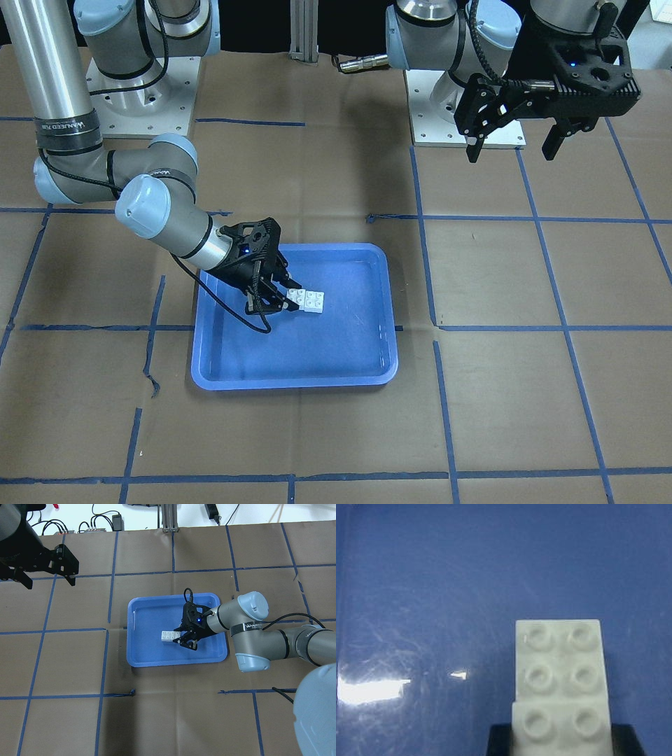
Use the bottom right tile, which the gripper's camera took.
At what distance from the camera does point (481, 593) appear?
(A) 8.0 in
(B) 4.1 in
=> A
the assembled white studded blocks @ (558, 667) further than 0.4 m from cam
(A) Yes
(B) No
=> B
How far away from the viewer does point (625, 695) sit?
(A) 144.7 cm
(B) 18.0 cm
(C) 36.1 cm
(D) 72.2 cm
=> B
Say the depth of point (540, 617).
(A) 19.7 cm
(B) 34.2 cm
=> A
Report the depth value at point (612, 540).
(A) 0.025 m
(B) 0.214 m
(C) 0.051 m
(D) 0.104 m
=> B
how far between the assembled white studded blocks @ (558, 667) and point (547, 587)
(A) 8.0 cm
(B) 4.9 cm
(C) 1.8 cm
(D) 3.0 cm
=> B
